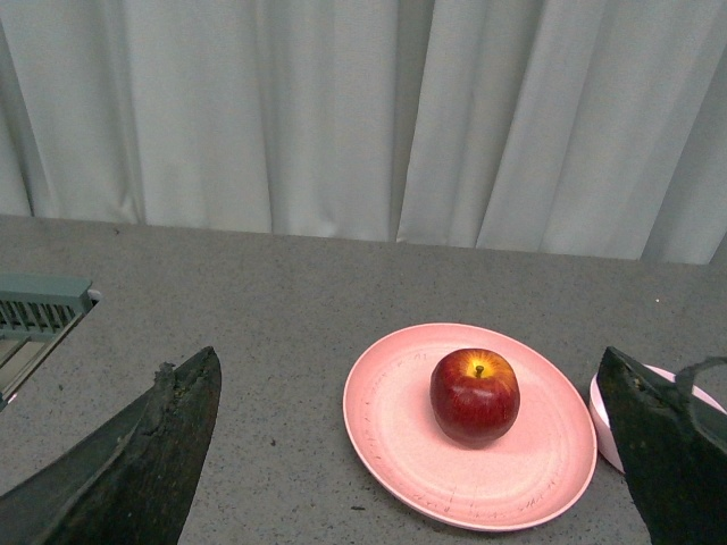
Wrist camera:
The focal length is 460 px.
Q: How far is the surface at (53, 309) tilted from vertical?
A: ~1°.
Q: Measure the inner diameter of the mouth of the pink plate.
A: ~21.6cm.
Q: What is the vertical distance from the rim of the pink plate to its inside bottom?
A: ~2.3cm.
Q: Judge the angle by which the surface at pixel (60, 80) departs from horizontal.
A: ~87°.
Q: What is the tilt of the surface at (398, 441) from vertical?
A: ~88°.
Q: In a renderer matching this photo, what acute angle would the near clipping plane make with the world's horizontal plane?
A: ~58°.
